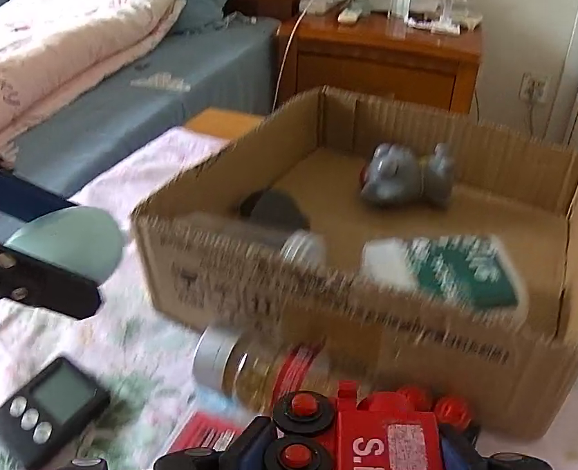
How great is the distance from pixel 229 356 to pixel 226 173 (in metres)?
0.15

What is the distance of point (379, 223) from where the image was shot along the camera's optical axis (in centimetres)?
38.7

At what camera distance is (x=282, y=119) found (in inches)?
16.26

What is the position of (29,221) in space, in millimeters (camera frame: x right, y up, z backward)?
(-122, 10, -221)

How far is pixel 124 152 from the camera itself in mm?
757

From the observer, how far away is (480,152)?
41.5cm

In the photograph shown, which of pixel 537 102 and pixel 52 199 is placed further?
pixel 537 102

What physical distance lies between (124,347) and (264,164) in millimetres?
179

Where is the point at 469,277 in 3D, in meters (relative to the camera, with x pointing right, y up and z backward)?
(0.096, -0.021, -0.265)

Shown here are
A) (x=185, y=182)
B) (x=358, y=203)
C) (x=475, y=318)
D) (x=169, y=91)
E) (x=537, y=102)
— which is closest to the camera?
(x=475, y=318)

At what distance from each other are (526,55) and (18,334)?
148.6cm

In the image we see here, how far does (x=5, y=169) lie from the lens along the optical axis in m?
0.21

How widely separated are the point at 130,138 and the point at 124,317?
51.0 centimetres

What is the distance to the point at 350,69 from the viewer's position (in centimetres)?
116.2

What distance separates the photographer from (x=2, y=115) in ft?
2.45

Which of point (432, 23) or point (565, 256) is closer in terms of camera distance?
point (565, 256)

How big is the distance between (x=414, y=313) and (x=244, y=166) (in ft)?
0.66

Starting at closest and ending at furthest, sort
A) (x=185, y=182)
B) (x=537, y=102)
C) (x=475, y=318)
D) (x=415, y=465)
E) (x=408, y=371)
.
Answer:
(x=415, y=465) < (x=475, y=318) < (x=408, y=371) < (x=185, y=182) < (x=537, y=102)

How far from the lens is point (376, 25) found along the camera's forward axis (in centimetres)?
118.3

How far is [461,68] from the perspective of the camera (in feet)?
3.52

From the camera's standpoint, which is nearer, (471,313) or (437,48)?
(471,313)

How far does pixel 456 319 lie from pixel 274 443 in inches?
4.95

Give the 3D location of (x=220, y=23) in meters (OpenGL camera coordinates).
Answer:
(-0.179, 0.527, -1.204)
